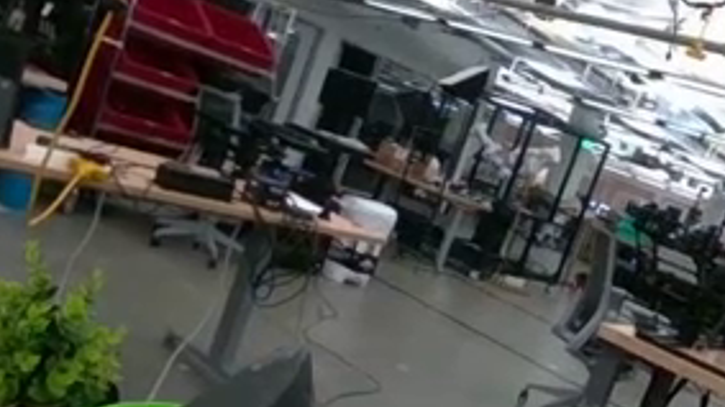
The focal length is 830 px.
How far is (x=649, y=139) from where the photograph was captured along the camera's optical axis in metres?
4.677

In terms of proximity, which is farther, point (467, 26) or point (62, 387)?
point (467, 26)

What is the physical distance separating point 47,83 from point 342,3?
1846mm

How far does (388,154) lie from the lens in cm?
524.2

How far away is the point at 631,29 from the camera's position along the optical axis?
452.5cm

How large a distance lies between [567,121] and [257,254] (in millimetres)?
2509

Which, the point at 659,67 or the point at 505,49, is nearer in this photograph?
the point at 659,67

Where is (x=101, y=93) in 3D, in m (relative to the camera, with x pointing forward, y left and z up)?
(5.242, 1.571, 0.666)

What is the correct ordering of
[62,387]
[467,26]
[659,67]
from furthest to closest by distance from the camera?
1. [467,26]
2. [659,67]
3. [62,387]

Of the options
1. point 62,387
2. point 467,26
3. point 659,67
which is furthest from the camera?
point 467,26

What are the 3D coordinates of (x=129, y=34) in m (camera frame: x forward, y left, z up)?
(5.294, 1.414, 1.035)

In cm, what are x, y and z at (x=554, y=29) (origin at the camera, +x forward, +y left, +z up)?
(490.3, -115.5, 103.9)

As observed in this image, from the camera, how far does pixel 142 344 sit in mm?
3367

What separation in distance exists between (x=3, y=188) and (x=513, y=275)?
9.541ft

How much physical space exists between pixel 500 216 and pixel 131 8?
2604 mm

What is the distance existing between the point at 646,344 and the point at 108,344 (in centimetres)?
217.7

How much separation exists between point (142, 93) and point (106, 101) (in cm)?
21.8

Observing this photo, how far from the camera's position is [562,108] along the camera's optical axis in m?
5.090

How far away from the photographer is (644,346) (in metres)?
2.519

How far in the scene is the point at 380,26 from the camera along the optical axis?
5.429 metres

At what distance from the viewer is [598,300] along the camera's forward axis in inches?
136.90

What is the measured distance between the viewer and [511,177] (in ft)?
16.635
